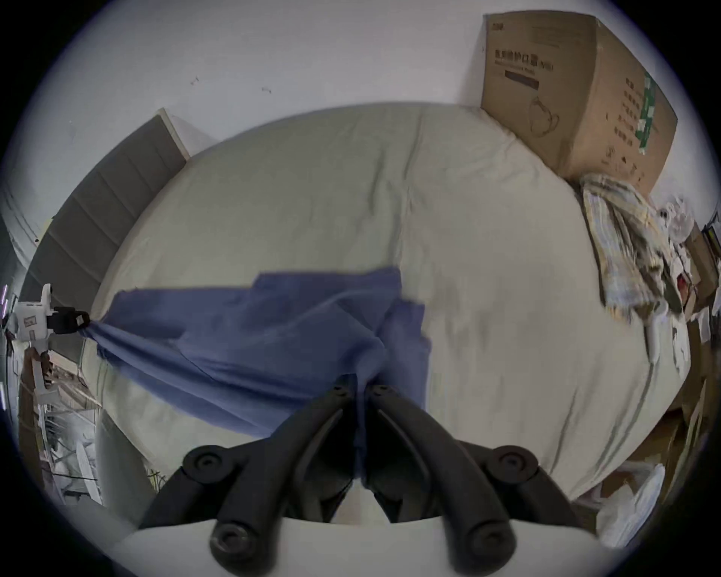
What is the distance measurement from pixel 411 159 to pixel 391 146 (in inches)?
3.00

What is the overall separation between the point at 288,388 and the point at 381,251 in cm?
17.7

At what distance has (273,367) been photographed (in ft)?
0.575

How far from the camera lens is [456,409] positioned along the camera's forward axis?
155mm

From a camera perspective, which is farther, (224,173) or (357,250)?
(224,173)

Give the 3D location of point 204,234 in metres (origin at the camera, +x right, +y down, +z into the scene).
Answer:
(-0.297, -0.103, 0.328)

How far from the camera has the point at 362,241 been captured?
0.258 metres

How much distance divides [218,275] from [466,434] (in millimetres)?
356

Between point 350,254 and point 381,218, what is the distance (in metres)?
0.073

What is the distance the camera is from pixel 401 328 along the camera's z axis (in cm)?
19.0

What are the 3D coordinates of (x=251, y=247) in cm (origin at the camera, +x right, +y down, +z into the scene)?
(-16.1, -6.0, 28.4)

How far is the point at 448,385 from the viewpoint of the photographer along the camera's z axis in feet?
0.549

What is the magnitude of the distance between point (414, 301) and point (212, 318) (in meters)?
0.230

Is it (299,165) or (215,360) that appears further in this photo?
(299,165)

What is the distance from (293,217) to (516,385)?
0.355m

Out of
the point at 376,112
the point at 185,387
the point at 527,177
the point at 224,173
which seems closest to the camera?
the point at 185,387

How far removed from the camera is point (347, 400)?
0.265 feet

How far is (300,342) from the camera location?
0.188m

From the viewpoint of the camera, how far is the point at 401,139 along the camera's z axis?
41.3cm

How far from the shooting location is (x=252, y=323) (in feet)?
0.668

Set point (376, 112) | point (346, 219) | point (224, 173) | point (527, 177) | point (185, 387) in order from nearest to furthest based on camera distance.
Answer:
point (185, 387)
point (346, 219)
point (527, 177)
point (224, 173)
point (376, 112)

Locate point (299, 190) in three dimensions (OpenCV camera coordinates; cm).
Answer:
(-10.7, -17.4, 34.2)

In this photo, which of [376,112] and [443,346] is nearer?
[443,346]
